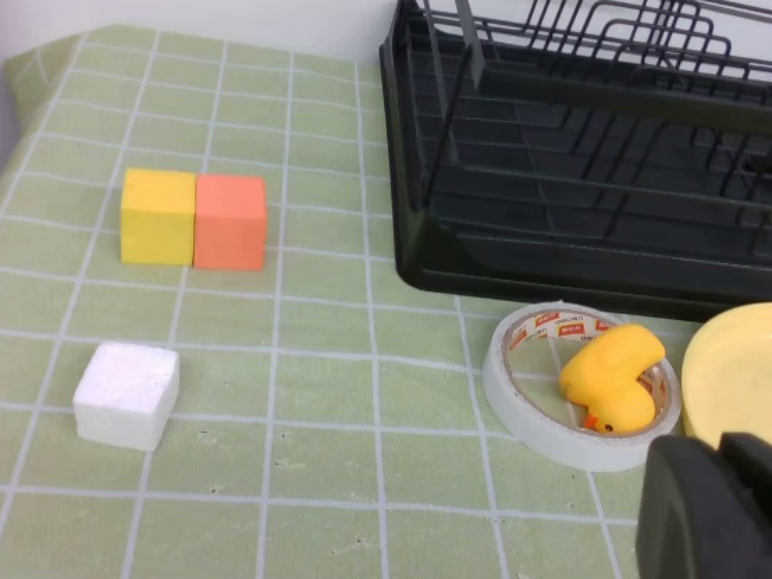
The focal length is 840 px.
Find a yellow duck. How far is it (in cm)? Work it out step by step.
Position in the image: (600, 380)
Edges: (601, 432), (619, 326)
Span in pixels = sqrt((619 - 601)^2 + (432 - 326)^2) = 108 px
Physical span ≈ 5.2 cm
Distance = focal length * physical span / span in pixels = 840 * 5.2 / 108 = 40.4 cm
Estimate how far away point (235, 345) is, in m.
0.423
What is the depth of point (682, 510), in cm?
9.3
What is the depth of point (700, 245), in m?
0.530
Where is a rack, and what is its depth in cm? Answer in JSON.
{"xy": [590, 151], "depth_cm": 60.5}
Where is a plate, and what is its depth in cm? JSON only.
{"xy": [757, 369], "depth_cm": 47.0}
